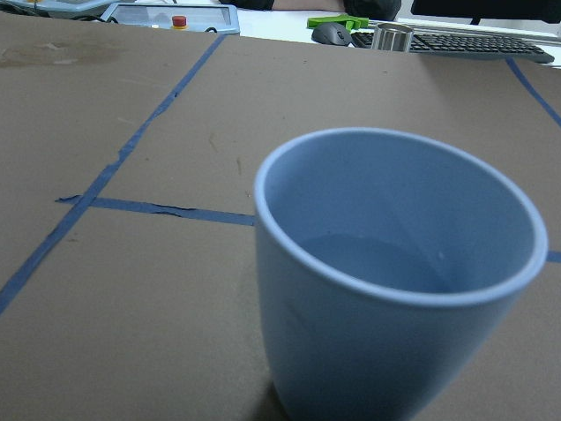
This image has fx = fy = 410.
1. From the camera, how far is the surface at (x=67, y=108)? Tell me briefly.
Estimated at 15 inches.
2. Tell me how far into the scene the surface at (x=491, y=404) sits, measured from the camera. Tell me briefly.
Looks like 7 inches.
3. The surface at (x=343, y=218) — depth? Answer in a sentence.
It's about 6 inches away.
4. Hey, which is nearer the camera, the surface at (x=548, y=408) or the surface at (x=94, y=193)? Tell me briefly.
Should be the surface at (x=548, y=408).
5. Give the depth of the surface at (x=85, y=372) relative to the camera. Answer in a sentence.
It's 7 inches away.
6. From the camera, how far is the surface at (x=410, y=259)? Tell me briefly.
Roughly 6 inches from the viewpoint.
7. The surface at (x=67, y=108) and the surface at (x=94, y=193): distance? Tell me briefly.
Around 6 inches.
